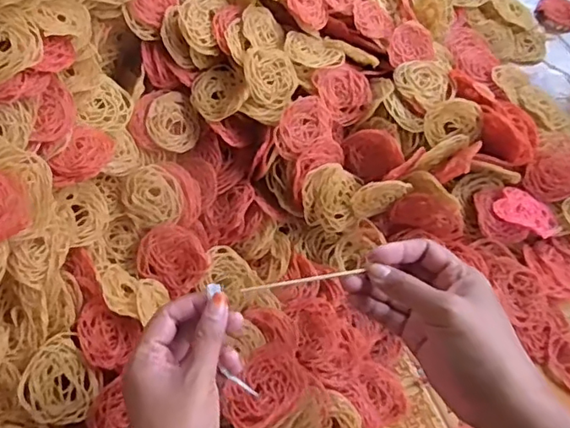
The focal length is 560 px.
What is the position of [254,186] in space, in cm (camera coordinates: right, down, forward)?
(-3.3, -2.9, 54.6)

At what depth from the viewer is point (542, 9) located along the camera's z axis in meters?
0.74

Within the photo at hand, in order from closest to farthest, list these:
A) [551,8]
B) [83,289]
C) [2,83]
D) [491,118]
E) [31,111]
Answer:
1. [2,83]
2. [31,111]
3. [83,289]
4. [491,118]
5. [551,8]

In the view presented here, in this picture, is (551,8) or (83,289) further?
(551,8)

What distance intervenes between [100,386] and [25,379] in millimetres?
59

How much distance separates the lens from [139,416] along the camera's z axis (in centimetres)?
34.1

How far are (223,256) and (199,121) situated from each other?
137mm

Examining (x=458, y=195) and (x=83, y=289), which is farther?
(x=458, y=195)

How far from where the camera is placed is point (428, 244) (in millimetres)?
427

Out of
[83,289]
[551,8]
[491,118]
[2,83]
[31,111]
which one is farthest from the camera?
[551,8]

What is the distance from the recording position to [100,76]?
50.1 cm

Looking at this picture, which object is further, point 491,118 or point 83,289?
point 491,118

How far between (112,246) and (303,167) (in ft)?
0.63

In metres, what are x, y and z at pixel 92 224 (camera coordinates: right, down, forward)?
(-0.175, 0.008, 0.487)

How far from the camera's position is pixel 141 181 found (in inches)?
19.74

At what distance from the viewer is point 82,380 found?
0.44 meters

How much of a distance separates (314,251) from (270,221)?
5.3 cm

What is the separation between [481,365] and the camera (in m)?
0.36

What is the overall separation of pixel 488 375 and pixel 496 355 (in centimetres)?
1.2

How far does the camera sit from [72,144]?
0.45 meters

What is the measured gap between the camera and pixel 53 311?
1.470 feet

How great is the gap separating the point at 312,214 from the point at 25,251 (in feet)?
0.85

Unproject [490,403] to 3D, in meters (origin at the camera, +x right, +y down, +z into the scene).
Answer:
(0.120, 0.111, 0.368)
